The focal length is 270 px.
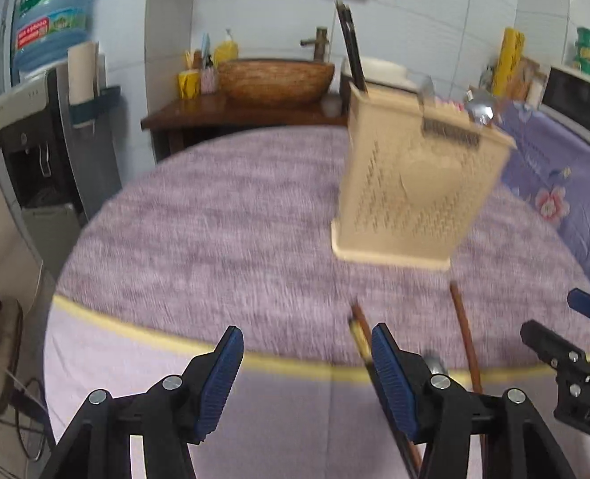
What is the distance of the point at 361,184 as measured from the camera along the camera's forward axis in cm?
21.1

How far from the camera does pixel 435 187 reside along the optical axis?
202mm

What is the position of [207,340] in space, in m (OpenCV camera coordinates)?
(-0.067, 0.075, 0.188)

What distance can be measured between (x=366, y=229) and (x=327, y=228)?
0.210 feet

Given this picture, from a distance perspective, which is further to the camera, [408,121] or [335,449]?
[408,121]

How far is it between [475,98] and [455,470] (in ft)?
1.009

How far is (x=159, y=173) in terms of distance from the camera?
0.382 m

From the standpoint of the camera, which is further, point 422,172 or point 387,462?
point 422,172

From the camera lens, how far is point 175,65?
80.8 centimetres

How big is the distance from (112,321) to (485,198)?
1.131 ft

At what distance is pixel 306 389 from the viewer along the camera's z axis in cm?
16.5

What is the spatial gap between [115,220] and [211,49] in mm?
1004

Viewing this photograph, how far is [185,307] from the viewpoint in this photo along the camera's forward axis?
0.208 m

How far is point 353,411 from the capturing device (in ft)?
0.501

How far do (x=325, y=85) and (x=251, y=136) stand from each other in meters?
0.409

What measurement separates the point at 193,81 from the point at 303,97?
464 millimetres

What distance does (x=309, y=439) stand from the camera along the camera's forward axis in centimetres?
13.7

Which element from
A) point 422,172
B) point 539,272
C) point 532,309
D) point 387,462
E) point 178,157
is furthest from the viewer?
point 178,157

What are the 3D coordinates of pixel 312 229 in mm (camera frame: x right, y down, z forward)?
(19, -11, 297)

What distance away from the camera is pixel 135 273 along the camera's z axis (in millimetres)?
230

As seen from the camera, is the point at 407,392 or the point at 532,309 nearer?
the point at 407,392

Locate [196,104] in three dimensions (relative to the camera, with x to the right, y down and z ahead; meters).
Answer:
(-0.327, -0.452, 0.785)

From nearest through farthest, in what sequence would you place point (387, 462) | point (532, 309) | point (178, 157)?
point (387, 462), point (532, 309), point (178, 157)
